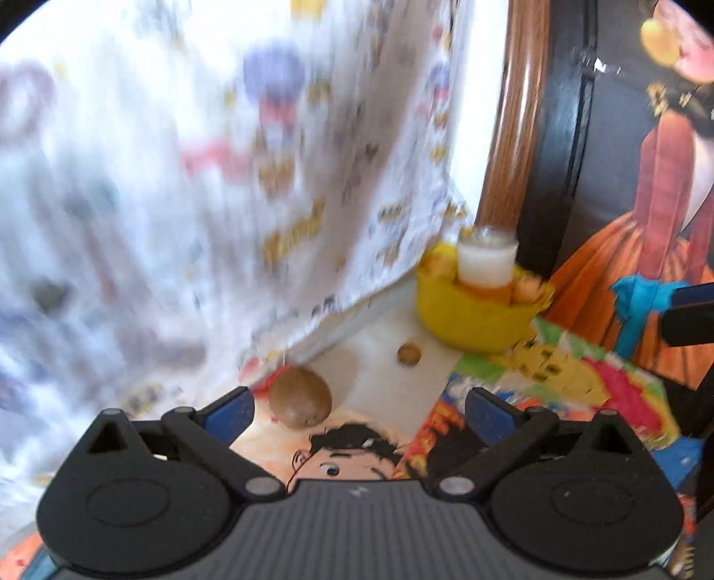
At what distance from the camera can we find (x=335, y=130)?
188mm

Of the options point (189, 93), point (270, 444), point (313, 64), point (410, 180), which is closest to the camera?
point (189, 93)

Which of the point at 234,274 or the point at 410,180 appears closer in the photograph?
the point at 234,274

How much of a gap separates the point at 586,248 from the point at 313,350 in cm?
66.9

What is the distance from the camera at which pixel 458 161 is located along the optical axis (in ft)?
1.748

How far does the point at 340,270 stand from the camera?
0.334 m

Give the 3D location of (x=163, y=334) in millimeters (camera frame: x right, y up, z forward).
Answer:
(-95, -12, 139)

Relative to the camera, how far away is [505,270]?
1.330 feet

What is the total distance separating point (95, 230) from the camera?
0.311 ft

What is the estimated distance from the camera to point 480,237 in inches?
16.02

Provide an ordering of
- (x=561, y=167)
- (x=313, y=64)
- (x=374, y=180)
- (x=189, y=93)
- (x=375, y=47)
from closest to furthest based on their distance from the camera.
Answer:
(x=189, y=93)
(x=313, y=64)
(x=375, y=47)
(x=374, y=180)
(x=561, y=167)

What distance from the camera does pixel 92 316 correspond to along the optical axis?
0.340 feet

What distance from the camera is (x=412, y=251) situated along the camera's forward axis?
1.366ft

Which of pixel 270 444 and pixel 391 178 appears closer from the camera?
pixel 270 444

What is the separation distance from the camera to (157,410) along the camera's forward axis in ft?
0.501

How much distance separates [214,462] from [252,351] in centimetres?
17.5

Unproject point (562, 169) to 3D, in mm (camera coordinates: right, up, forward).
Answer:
(464, 322, 607)

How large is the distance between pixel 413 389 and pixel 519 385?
148 mm

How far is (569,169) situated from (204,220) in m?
0.770

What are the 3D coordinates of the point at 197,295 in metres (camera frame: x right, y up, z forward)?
(-0.081, 0.007, 0.150)

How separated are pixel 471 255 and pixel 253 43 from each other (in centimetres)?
35.4

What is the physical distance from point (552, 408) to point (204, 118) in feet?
1.351

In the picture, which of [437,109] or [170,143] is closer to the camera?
[170,143]
